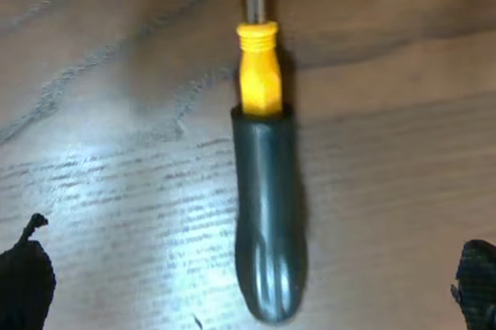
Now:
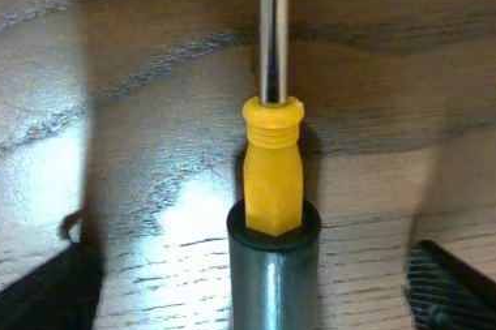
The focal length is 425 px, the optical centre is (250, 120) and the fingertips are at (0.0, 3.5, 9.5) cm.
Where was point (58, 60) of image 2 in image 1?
[112, 6]
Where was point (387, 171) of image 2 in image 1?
[342, 80]
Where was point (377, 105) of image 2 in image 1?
[330, 29]
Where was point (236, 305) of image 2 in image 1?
[239, 176]
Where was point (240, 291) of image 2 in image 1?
[241, 163]
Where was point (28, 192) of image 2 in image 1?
[88, 107]
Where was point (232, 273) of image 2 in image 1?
[235, 151]
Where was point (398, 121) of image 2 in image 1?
[346, 41]
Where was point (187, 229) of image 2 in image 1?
[202, 133]
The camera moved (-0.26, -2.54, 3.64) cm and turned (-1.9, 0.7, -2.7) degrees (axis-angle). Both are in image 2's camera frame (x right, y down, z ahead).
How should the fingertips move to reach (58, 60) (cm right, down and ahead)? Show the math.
In image 1: (112, 6)
Lens distortion: small
Corrected for the turn = (112, 6) rotated by (1.9, -0.7, 2.7) degrees = (111, -16)
Shift in y = -16 - 60 = -76 px
Pixels from centre = -16 - 120 = -136 px
Depth = (focal length * move down - pixels from centre * move ahead) / shift = (425 * (-2.54) - (-136) * 3.64) / (-76) = (-1079.5 - (-495.04)) / (-76) = -584.46 / (-76) = 7.7 cm
Right of the camera = (x - centre x) * depth / focal length = (58 - 250) * 7.7 / 425 = -3.5 cm
Down from the camera = (y - centre y) * depth / focal length = (60 - 120) * 7.7 / 425 = -1.1 cm
From the fingertips = (right, down, depth) - fingertips = (-3.5, -1.1, 7.7) - (0.0, 3.5, 9.5) = (-3.5, -4.6, -1.8) cm
Between the fingers? no
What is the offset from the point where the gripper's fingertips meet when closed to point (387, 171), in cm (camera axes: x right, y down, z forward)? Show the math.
In image 1: (342, 80)
Lens distortion: small
Corrected for the turn = (342, 80) rotated by (1.9, -0.7, 2.7) degrees = (339, 70)
Shift in y = 70 - 171 = -101 px
Pixels from centre = 70 - 120 = -50 px
Depth = (focal length * move down - pixels from centre * move ahead) / shift = (425 * (-2.54) - (-50) * 3.64) / (-101) = (-1079.5 - (-182)) / (-101) = -897.5 / (-101) = 8.9 cm
Right of the camera = (x - centre x) * depth / focal length = (387 - 250) * 8.9 / 425 = 2.9 cm
Down from the camera = (y - centre y) * depth / focal length = (171 - 120) * 8.9 / 425 = 1.1 cm
From the fingertips = (right, down, depth) - fingertips = (2.9, 1.1, 8.9) - (0.0, 3.5, 9.5) = (2.9, -2.4, -0.6) cm
Between the fingers? no
